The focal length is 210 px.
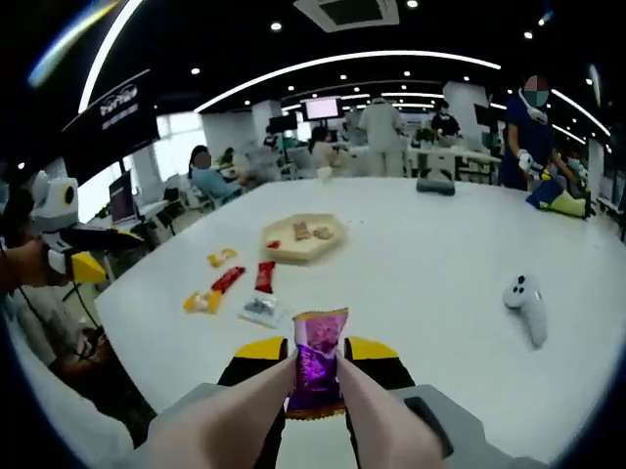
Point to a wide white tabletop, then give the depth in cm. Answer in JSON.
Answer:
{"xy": [439, 264], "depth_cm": 35.4}

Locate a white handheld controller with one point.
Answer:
(525, 305)

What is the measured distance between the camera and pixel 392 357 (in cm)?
7.8

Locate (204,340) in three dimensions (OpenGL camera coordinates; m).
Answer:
(-0.178, -0.157, -0.268)

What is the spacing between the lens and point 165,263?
1.694ft

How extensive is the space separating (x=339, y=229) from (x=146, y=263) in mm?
659

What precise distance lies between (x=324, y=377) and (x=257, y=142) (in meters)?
6.847

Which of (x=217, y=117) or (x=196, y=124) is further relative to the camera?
(x=217, y=117)

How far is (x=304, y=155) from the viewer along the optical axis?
2.370 metres

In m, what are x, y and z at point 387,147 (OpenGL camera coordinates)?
(0.792, 1.057, -2.037)

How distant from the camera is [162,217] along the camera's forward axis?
195.6 cm

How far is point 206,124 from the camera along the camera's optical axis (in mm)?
4489

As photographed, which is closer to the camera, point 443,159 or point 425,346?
point 425,346

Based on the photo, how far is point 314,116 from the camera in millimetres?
2634

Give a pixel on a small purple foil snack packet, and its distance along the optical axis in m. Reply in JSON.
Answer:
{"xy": [316, 361], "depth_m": 0.092}

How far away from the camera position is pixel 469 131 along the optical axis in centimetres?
341.5

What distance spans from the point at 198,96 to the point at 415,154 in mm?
4698

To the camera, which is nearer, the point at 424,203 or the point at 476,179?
the point at 424,203

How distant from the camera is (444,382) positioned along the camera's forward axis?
0.540ft

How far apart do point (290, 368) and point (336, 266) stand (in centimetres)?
33.0
